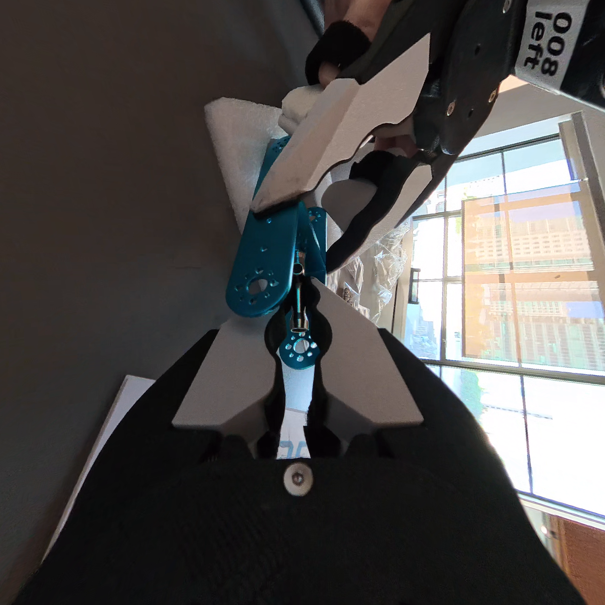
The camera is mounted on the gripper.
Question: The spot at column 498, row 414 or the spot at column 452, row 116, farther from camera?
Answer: That's the spot at column 498, row 414.

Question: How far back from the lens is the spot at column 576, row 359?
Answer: Its depth is about 2.65 m.

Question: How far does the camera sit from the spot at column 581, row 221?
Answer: Roughly 3.14 m.

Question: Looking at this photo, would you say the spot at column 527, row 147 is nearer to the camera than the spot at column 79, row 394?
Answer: No

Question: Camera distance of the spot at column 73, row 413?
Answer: Around 0.08 m.

